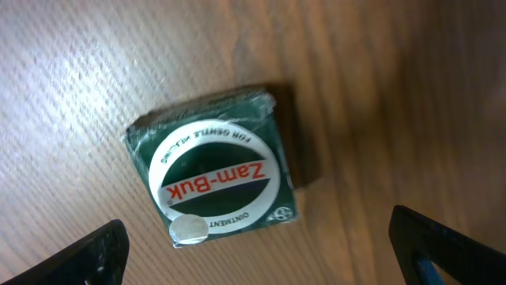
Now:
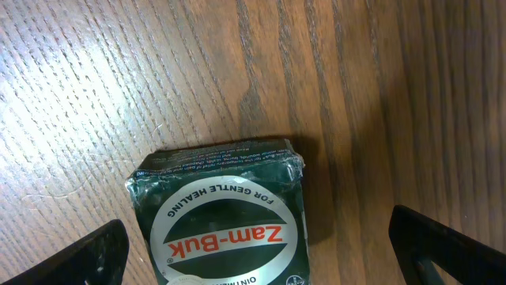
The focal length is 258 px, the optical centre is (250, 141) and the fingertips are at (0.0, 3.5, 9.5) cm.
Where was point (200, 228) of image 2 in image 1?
[191, 171]
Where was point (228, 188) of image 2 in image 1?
[209, 131]
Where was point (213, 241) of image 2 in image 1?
[204, 182]
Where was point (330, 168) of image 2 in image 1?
[322, 110]
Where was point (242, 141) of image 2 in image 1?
[236, 89]
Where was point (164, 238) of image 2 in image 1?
[162, 183]
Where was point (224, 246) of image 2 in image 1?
[215, 186]
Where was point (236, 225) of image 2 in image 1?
[222, 165]
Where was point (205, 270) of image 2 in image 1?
[203, 209]
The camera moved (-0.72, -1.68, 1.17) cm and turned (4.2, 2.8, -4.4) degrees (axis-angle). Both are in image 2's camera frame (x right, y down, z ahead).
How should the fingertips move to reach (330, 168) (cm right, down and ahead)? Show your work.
In image 1: (322, 110)
Lens distortion: small
Corrected for the turn = (322, 110) rotated by (-4.2, -2.8, 4.4) degrees = (310, 134)
Parallax in y = 134 - 168 = -34 px
Pixels from centre = 134 - 141 = -7 px
Depth = (focal length * move down - pixels from centre * move ahead) / parallax = (258 * (-1.68) - (-7) * 1.17) / (-34) = (-433.44 - (-8.19)) / (-34) = -425.25 / (-34) = 12.5 cm
Right of the camera = (x - centre x) * depth / focal length = (330 - 250) * 12.5 / 258 = 3.9 cm
Down from the camera = (y - centre y) * depth / focal length = (168 - 141) * 12.5 / 258 = 1.3 cm
From the fingertips = (right, down, depth) - fingertips = (3.9, 1.3, 12.5) - (0.0, 3.5, 9.5) = (3.9, -2.2, 3.0) cm
Between the fingers? no
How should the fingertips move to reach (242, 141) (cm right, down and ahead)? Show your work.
In image 1: (236, 89)
Lens distortion: small
Corrected for the turn = (236, 89) rotated by (-4.2, -2.8, 4.4) degrees = (227, 107)
Parallax in y = 107 - 141 = -34 px
Pixels from centre = 107 - 141 = -34 px
Depth = (focal length * move down - pixels from centre * move ahead) / parallax = (258 * (-1.68) - (-34) * 1.17) / (-34) = (-433.44 - (-39.78)) / (-34) = -393.66 / (-34) = 11.6 cm
Right of the camera = (x - centre x) * depth / focal length = (242 - 250) * 11.6 / 258 = -0.4 cm
Down from the camera = (y - centre y) * depth / focal length = (141 - 141) * 11.6 / 258 = 0.0 cm
From the fingertips = (right, down, depth) - fingertips = (-0.4, 0.0, 11.6) - (0.0, 3.5, 9.5) = (-0.4, -3.5, 2.1) cm
Between the fingers? no
